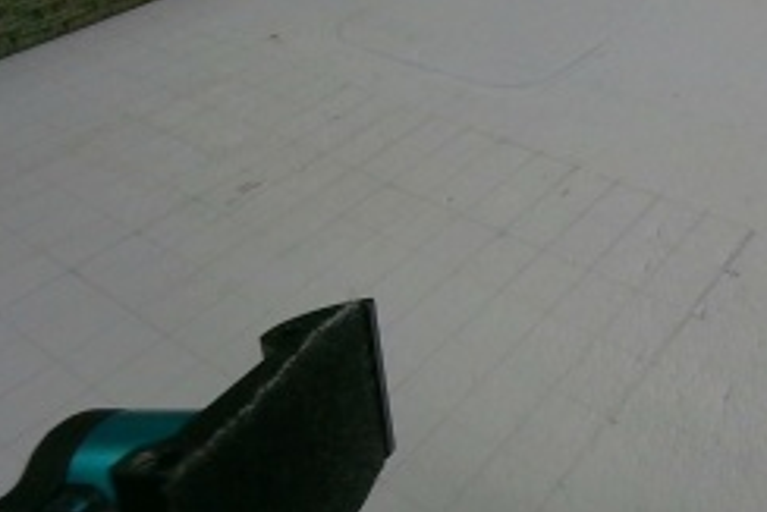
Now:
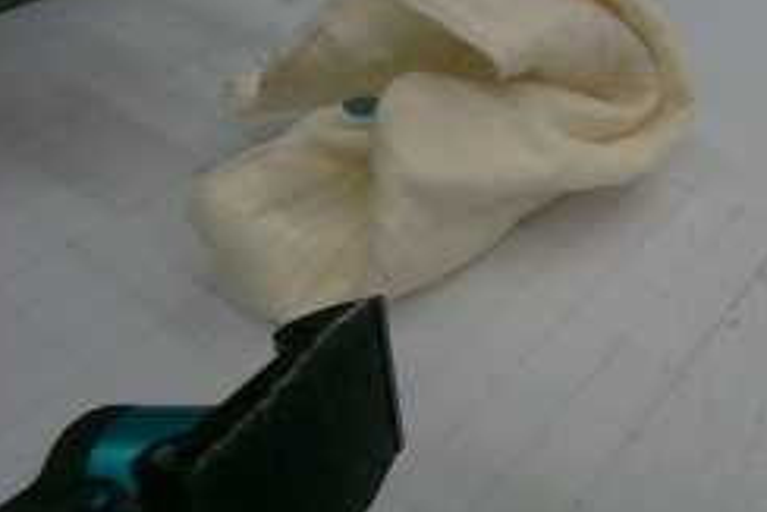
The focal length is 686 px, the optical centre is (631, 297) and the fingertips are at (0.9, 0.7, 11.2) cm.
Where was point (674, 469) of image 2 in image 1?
[648, 448]
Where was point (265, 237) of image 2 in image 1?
[257, 254]
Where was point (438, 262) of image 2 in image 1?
[422, 270]
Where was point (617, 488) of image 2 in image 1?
[596, 467]
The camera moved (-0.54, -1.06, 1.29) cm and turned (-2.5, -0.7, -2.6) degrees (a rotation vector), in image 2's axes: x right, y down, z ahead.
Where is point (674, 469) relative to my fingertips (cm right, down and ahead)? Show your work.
In image 1: (648, 448)
Lens distortion: small
Corrected for the turn = (648, 448) rotated by (2.5, 0.7, 2.6) degrees = (650, 418)
Parallax in y = 418 - 469 = -51 px
Pixels from centre = 418 - 297 = 121 px
Depth = (focal length * move down - pixels from centre * move ahead) / parallax = (686 * (-1.06) - 121 * 1.29) / (-51) = (-727.16 - 156.09) / (-51) = -883.25 / (-51) = 17.3 cm
Right of the camera = (x - centre x) * depth / focal length = (674 - 631) * 17.3 / 686 = 1.1 cm
Down from the camera = (y - centre y) * depth / focal length = (469 - 297) * 17.3 / 686 = 4.3 cm
Offset = (right, down, depth) - fingertips = (1.1, 4.3, 17.3) - (0.9, 0.7, 11.2) = (0.2, 3.6, 6.1) cm
Between the fingers? no
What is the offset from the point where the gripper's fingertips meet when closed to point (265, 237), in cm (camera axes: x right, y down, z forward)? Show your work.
In image 1: (257, 254)
Lens distortion: small
Corrected for the turn = (257, 254) rotated by (2.5, 0.7, 2.6) degrees = (269, 208)
Parallax in y = 208 - 237 = -29 px
Pixels from centre = 208 - 297 = -89 px
Depth = (focal length * move down - pixels from centre * move ahead) / parallax = (686 * (-1.06) - (-89) * 1.29) / (-29) = (-727.16 - (-114.81)) / (-29) = -612.35 / (-29) = 21.1 cm
Right of the camera = (x - centre x) * depth / focal length = (265 - 631) * 21.1 / 686 = -11.3 cm
Down from the camera = (y - centre y) * depth / focal length = (237 - 297) * 21.1 / 686 = -1.8 cm
Offset = (right, down, depth) - fingertips = (-11.3, -1.8, 21.1) - (0.9, 0.7, 11.2) = (-12.2, -2.5, 9.9) cm
Between the fingers? no
